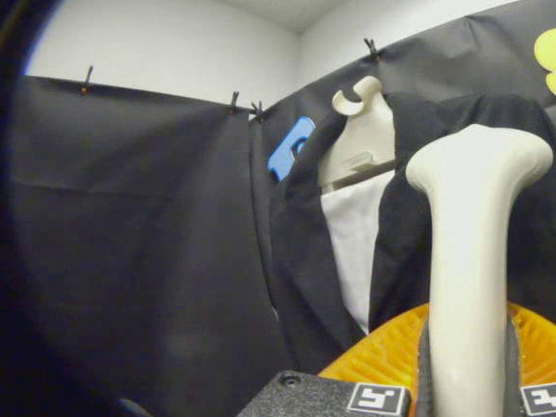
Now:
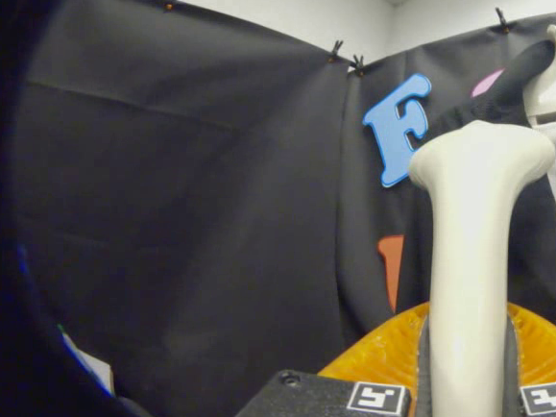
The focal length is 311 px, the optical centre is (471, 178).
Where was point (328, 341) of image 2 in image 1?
[283, 364]
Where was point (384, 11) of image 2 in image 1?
[289, 42]
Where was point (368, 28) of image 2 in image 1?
[272, 65]
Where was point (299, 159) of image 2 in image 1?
[220, 211]
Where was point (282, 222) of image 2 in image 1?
[219, 269]
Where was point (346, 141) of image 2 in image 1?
[256, 188]
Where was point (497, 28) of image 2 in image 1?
[369, 58]
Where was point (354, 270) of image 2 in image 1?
[286, 305]
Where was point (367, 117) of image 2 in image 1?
[270, 163]
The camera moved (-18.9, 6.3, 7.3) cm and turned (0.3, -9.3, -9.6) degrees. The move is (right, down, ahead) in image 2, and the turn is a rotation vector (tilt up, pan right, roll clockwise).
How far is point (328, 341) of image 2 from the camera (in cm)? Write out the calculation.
Match in image 1: (283, 364)
Lens distortion: too large to triangulate
Depth ~ 66.9 cm
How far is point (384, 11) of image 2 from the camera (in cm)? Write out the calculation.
Match in image 1: (289, 42)
Lens distortion: too large to triangulate
Depth ~ 168.4 cm
